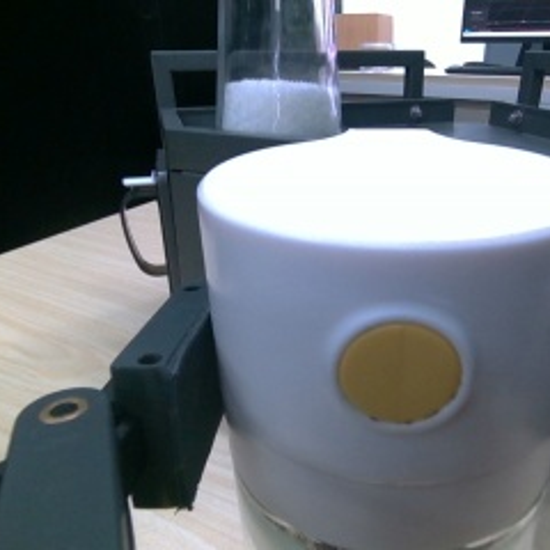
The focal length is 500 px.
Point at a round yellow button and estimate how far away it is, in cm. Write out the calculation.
Location: (399, 372)
Opposite edges: (338, 372), (461, 372)
Size in the image = 461 − 338 = 123 px
Physical size ≈ 1.6 cm
Distance from the camera = focal length × physical size ÷ size in the image = 500 × 1.6 ÷ 123 = 6.5 cm
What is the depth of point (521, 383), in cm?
6.8
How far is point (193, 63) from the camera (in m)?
0.407
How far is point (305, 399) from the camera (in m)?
0.068
